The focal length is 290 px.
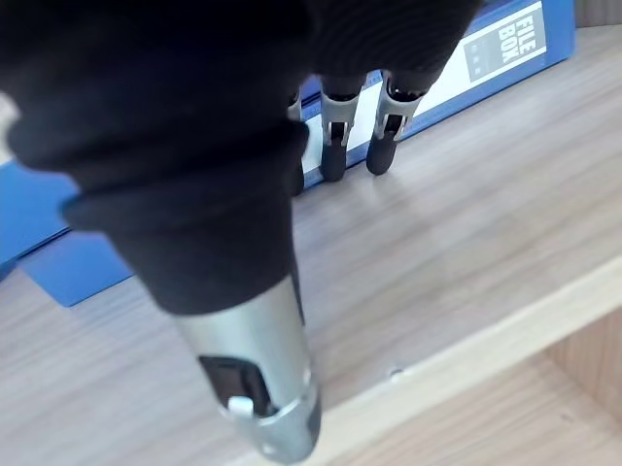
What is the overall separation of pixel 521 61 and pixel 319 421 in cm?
20.2

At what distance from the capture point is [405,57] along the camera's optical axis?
69 mm

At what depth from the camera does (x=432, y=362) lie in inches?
2.70

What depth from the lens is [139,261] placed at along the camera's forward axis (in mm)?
51

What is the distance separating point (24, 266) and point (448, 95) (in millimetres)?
243

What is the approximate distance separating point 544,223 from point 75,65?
11.2 centimetres

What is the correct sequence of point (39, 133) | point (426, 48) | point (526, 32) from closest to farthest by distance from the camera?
1. point (39, 133)
2. point (426, 48)
3. point (526, 32)

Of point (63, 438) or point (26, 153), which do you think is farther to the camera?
point (63, 438)

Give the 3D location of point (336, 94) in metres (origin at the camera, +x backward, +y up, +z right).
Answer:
(-0.124, 0.064, 0.014)

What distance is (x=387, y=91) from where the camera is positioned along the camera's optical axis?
0.121 m

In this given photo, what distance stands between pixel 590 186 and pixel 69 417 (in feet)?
0.618

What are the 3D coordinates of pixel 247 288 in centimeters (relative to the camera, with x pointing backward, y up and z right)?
(-5.5, -0.8, -1.1)

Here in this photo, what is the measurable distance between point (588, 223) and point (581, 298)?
23 millimetres

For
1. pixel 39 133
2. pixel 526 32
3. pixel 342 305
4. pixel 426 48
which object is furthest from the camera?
pixel 526 32

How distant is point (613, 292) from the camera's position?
7.5 centimetres

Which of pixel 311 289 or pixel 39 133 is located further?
pixel 311 289

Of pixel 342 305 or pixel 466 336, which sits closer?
pixel 466 336

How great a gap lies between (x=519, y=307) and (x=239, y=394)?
0.067 m

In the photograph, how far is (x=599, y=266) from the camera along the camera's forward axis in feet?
0.231

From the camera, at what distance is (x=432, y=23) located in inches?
2.41

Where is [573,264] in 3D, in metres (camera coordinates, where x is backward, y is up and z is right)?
(-0.073, -0.005, 0.068)

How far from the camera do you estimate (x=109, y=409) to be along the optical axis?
3.71 inches

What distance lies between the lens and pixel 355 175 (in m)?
0.168
